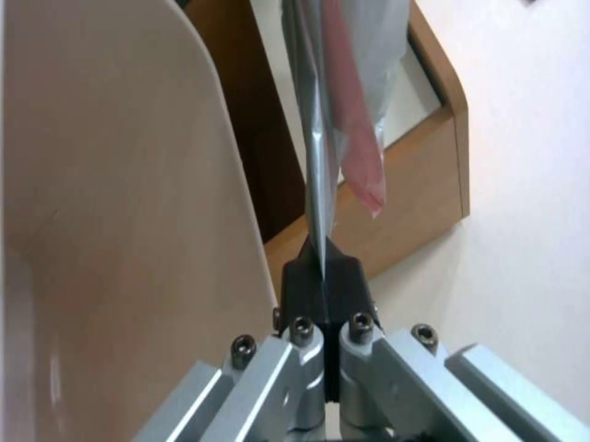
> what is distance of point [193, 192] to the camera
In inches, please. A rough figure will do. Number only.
10
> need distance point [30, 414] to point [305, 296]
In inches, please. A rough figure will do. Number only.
14
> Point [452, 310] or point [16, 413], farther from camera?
point [452, 310]
